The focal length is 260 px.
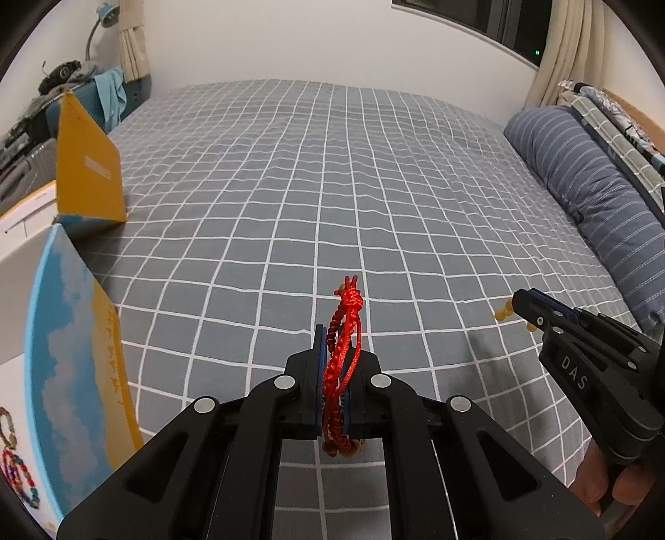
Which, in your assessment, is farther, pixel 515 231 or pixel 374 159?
pixel 374 159

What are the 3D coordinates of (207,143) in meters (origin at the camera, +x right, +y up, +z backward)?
(-0.274, 0.288, -0.470)

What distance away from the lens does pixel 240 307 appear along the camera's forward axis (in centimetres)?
21.5

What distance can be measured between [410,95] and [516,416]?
39.11 inches

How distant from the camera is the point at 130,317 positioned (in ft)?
0.614

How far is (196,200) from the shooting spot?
325 millimetres

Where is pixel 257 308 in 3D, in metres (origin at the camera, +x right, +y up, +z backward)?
(-0.064, -0.031, -0.218)

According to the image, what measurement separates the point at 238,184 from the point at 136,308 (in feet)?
0.796

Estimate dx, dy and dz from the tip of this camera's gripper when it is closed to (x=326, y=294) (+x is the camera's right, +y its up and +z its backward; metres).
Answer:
(-0.004, 0.014, -0.106)

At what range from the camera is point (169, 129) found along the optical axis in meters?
0.533

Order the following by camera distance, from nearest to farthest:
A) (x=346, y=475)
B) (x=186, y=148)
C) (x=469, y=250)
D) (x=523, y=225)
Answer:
1. (x=346, y=475)
2. (x=469, y=250)
3. (x=523, y=225)
4. (x=186, y=148)

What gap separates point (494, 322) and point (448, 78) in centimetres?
98.6

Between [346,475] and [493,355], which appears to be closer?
[346,475]

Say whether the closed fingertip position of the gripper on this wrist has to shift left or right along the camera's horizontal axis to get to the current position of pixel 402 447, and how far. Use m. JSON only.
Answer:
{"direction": "right", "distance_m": 0.017}

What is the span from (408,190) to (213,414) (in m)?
0.421

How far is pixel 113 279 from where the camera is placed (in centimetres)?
21.1

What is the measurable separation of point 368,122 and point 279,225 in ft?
1.668

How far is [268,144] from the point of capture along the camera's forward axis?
470mm

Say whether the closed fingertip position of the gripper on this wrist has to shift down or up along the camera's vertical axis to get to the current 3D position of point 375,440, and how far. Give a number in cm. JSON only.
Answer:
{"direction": "down", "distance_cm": 8.5}

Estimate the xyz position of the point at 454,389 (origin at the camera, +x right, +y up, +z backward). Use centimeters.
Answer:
(10.4, -9.8, -18.0)

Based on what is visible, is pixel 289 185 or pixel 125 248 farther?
pixel 289 185

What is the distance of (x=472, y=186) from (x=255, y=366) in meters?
0.529

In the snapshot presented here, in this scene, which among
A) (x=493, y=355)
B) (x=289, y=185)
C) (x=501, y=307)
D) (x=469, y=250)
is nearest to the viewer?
(x=493, y=355)

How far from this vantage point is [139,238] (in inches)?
10.45

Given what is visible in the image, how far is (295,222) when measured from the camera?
12.00 inches

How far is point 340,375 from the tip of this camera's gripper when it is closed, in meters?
0.044

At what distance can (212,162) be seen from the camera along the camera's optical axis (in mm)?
414
